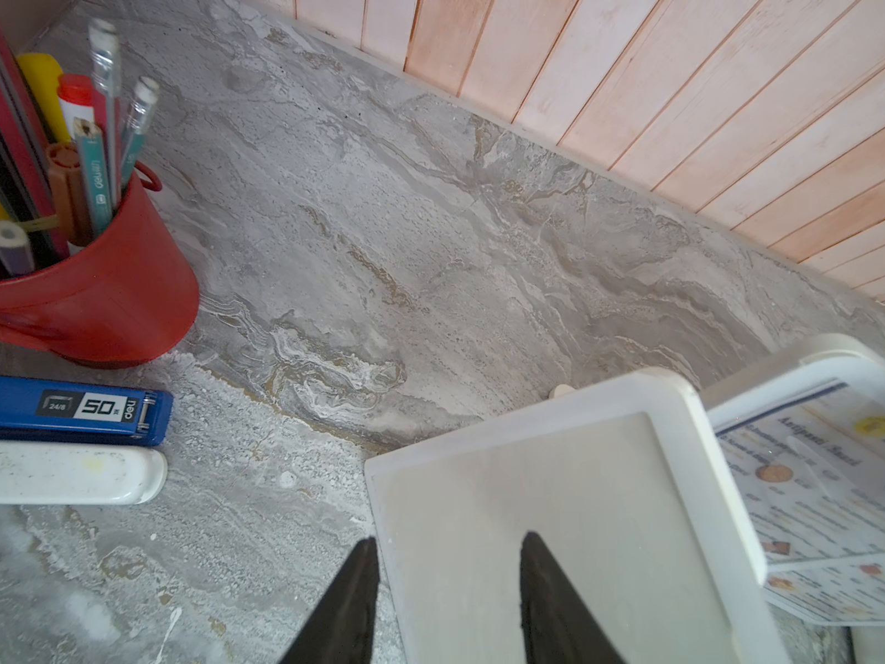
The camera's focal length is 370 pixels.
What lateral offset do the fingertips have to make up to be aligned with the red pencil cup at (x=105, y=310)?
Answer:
The left/right displacement of the red pencil cup at (x=105, y=310) relative to the tool tip is 16.9 cm to the left.
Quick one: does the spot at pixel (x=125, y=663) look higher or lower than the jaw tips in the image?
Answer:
In the image, the spot at pixel (x=125, y=663) appears lower than the jaw tips.
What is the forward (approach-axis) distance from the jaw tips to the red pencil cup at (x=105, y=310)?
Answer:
Looking down the gripper's axis, the fingertips are behind the red pencil cup at (x=105, y=310) by 10.7 cm.
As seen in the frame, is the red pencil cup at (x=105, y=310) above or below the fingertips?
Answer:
The red pencil cup at (x=105, y=310) appears above the fingertips in the frame.
